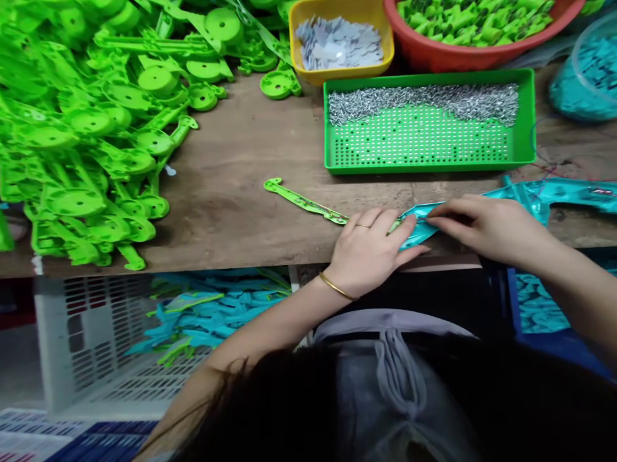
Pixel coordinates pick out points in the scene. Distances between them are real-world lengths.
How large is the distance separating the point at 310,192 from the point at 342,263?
0.143 m

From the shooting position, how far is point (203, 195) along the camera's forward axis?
33.3 cm

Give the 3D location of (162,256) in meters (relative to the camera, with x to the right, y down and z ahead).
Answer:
(-0.210, 0.049, 0.350)

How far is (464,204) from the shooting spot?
18.2 cm

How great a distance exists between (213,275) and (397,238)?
2.795 feet

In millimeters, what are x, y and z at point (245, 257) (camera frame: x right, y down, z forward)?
(-85, 50, 314)

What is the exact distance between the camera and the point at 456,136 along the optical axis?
23.9 centimetres

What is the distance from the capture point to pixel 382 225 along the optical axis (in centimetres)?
21.2

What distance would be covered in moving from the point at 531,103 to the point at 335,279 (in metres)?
0.342

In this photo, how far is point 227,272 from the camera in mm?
871

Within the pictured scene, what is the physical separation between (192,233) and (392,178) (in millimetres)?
304

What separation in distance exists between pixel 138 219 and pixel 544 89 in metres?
0.563

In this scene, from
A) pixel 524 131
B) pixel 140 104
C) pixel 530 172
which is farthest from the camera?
pixel 140 104

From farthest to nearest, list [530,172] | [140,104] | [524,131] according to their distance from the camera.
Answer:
1. [140,104]
2. [530,172]
3. [524,131]

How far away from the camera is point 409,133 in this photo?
0.826 feet

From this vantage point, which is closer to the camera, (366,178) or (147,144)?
(366,178)

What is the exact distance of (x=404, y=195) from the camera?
0.262 meters

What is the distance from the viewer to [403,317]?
11.14 inches

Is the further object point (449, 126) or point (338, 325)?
point (338, 325)

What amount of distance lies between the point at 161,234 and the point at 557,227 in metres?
0.551

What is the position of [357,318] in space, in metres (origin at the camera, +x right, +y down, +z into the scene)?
(0.079, 0.181, 0.316)

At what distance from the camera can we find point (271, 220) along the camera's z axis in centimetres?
30.5
